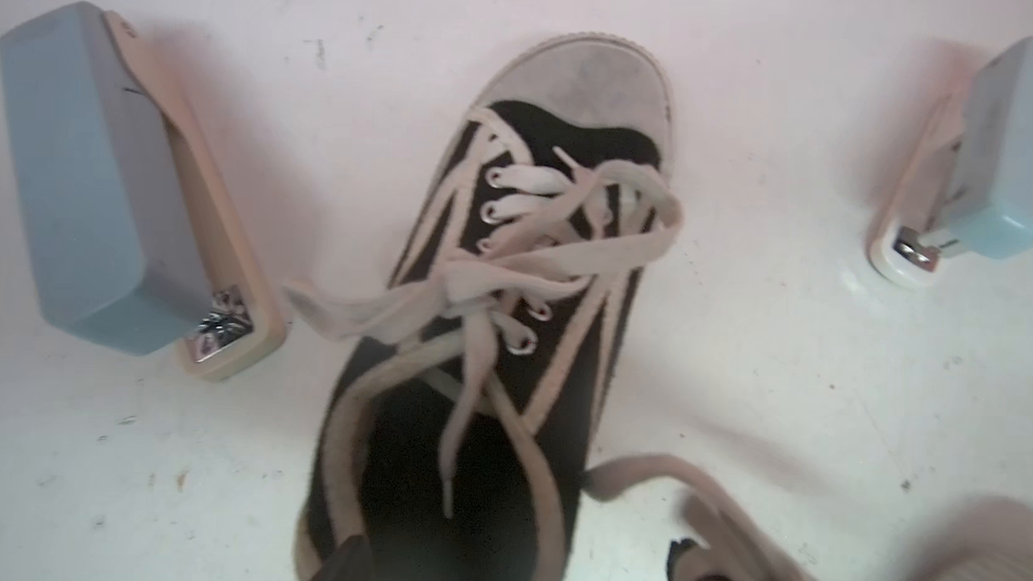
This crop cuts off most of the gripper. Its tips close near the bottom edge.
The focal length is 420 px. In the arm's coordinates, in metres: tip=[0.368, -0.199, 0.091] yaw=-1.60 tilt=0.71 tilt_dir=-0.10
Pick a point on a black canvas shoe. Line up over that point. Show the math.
Black canvas shoe: at (479, 371)
Where the gripper would land: (508, 547)
Error right in the picture ≈ -0.008 m
Error up in the picture ≈ 0.041 m
Picture right, in the arm's axes = (cos(yaw), sin(yaw)) = (cos(-1.60), sin(-1.60)) = (-0.029, -1.000)
Picture up, in the arm's axes = (-sin(yaw), cos(yaw)) = (1.000, -0.029)
Move = error right · picture right + error up · picture up = -0.008 · (-0.029, -1.000) + 0.041 · (1.000, -0.029) = (0.041, 0.007) m
Goal = tip + move = (0.368, -0.199) + (0.041, 0.007) = (0.409, -0.192) m
Length of the move = √(0.041² + 0.007²) = 0.042 m
Lined up to begin with (within 0.02 m)? 0.042 ≥ 0.02, so no
